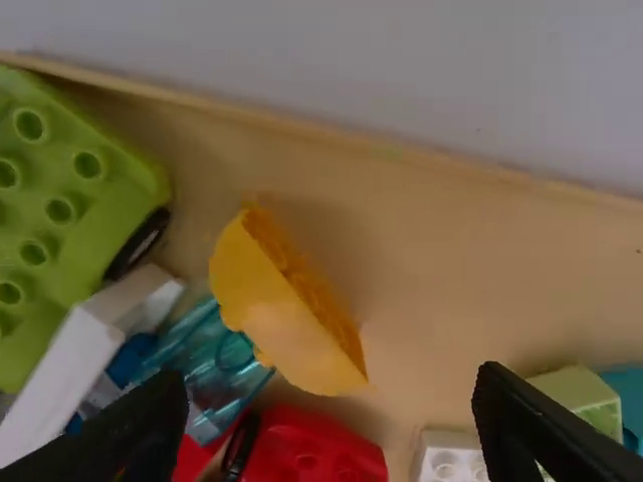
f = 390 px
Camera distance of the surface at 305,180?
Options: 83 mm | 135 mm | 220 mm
135 mm
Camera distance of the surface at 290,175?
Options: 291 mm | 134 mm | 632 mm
134 mm
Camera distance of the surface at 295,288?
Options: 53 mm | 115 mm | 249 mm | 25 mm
115 mm
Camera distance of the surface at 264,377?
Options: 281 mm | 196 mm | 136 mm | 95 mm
136 mm
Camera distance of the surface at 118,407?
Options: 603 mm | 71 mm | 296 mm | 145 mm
71 mm
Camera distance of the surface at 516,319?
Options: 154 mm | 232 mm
154 mm
